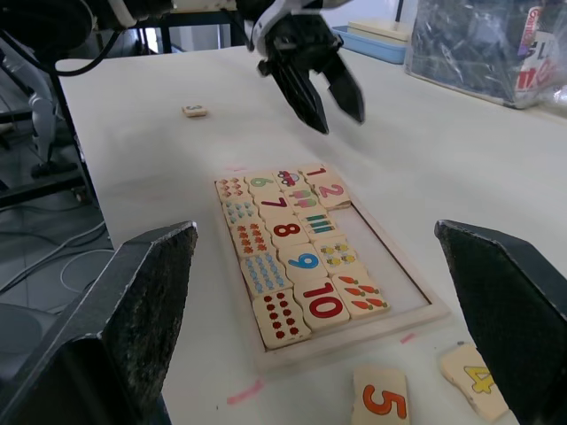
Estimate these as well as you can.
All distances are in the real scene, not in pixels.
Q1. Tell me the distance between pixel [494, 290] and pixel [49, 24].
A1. Looks like 35.1 centimeters.

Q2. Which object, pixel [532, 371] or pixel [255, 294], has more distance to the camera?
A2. Pixel [255, 294] lies farther out.

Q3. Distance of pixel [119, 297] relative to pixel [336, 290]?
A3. Approximately 18.4 centimeters.

